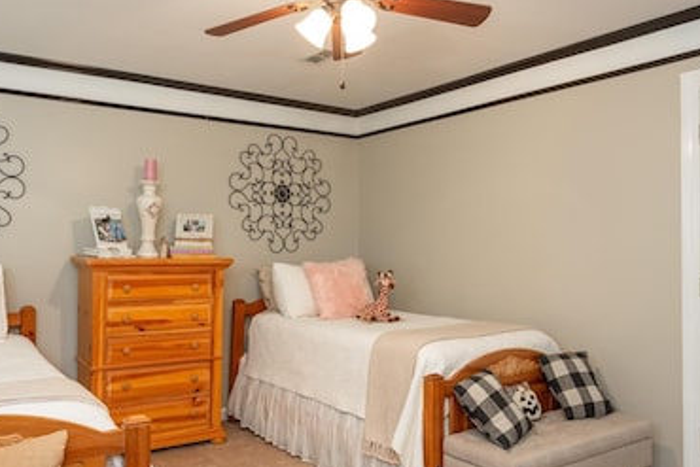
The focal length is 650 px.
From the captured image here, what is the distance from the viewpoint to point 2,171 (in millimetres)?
3743

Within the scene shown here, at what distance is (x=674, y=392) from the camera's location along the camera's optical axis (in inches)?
128

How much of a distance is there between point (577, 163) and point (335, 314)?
1731 millimetres

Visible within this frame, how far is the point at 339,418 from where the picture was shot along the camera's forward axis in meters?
3.46

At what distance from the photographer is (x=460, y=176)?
173 inches

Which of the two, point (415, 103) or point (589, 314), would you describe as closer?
point (589, 314)

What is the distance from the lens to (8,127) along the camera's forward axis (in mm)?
3755

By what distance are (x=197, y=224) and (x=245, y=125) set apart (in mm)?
871

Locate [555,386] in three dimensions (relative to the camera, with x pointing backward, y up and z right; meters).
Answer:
(-3.22, -0.75, 1.00)

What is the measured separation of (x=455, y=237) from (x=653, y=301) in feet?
4.62

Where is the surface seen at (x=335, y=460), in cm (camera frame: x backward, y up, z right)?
(-345, -120, -8)

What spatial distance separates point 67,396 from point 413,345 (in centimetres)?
157

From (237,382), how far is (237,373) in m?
0.09

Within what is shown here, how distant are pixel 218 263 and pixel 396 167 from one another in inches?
65.8

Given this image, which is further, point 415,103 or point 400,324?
point 415,103

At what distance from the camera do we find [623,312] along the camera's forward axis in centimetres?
346

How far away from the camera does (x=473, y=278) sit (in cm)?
429

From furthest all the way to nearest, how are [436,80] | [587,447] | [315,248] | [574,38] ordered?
[315,248], [436,80], [574,38], [587,447]

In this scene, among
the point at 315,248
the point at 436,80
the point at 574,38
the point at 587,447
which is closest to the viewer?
the point at 587,447

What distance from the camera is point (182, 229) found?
4.28 m

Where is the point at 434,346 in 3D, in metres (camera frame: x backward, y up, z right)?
(-3.06, -0.53, 0.39)

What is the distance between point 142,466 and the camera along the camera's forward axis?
2.13 m

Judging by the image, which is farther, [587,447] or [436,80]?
[436,80]
